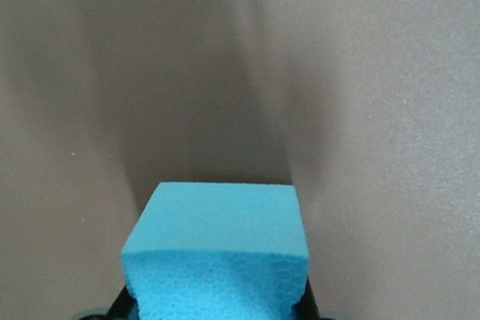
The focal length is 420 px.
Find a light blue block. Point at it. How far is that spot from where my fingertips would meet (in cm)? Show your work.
Where the fingertips would meet: pixel (221, 303), depth: about 16.4 cm
Light blue block: pixel (216, 251), depth: about 12.3 cm
Forward = object depth - fingertip depth = 12.3 - 16.4 = -4.1 cm
Right of the fingertips: about 0.1 cm
Down from the fingertips: about -3.1 cm
Distance = sqrt(forward^2 + right^2 + down^2) = sqrt((-4.1)^2 + 0.1^2 + (-3.1)^2) = 5.1 cm
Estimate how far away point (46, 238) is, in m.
0.215
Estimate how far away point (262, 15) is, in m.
0.160
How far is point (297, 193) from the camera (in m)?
0.182
